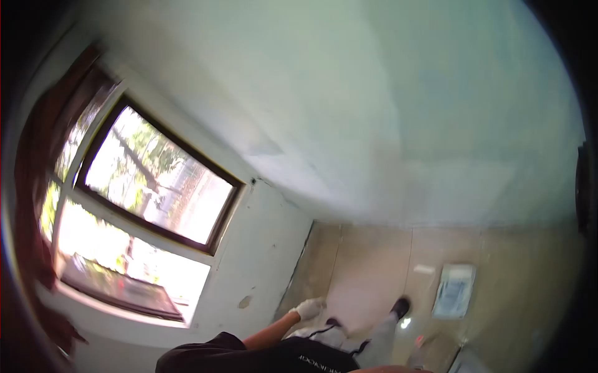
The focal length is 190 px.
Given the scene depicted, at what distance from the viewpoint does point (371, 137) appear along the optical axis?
0.633 meters

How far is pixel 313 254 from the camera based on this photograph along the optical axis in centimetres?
162.9

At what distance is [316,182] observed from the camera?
110.8 centimetres

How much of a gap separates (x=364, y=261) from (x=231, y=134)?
135.3cm

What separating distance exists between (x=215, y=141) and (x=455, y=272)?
5.810 feet

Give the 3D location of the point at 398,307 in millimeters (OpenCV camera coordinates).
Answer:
(668, 792, 984)

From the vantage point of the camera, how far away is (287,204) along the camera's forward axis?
1445 millimetres

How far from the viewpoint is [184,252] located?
2.816 feet

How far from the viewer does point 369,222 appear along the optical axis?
138.8 centimetres

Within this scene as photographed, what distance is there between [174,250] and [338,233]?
1.271 meters

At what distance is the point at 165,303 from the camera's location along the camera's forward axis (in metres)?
1.053

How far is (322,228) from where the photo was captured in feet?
5.605

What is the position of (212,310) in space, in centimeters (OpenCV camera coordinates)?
(-57.6, 80.3, 99.3)

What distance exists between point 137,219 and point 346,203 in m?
1.267

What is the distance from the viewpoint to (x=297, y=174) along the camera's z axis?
1.074 metres

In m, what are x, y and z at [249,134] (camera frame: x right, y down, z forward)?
(-0.226, -0.254, 0.830)
